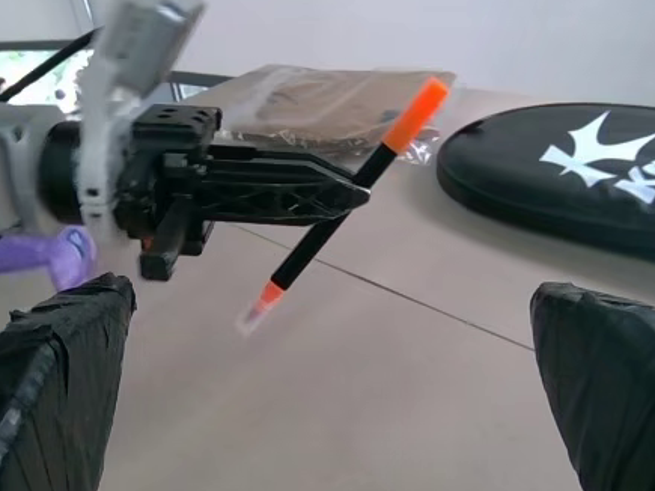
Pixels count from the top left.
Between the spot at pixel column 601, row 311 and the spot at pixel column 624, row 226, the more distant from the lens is the spot at pixel column 624, row 226.
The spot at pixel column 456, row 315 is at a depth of 380 mm.
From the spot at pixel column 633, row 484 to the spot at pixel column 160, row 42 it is 216 mm.
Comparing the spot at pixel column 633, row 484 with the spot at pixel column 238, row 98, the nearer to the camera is the spot at pixel column 633, row 484.
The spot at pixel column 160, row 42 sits 230 mm from the camera.
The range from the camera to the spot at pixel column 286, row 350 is 371 mm.
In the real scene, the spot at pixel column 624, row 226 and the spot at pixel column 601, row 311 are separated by 351 mm, point to point.
